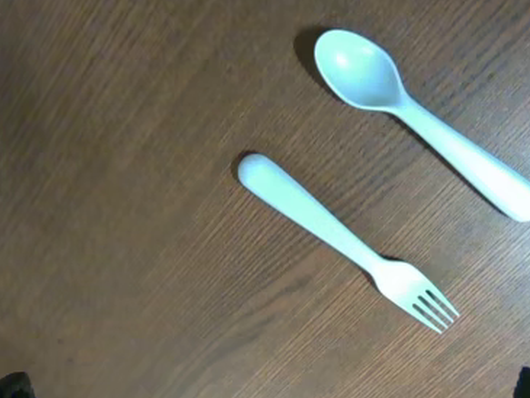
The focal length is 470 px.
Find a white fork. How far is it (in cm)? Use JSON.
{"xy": [401, 281], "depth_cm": 29.2}
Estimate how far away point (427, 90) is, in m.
0.267
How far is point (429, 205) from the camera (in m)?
0.284
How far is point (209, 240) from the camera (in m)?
0.305
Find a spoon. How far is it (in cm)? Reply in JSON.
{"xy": [356, 63], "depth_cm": 25.9}
